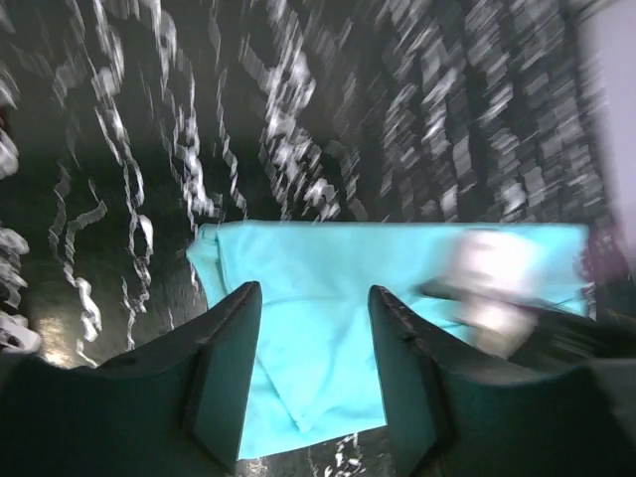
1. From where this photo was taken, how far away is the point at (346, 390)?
The point at (346, 390) sits about 42.9 cm away.
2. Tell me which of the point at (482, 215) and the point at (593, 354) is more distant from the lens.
The point at (482, 215), it's more distant.
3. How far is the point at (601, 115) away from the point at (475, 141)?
~32.9 cm
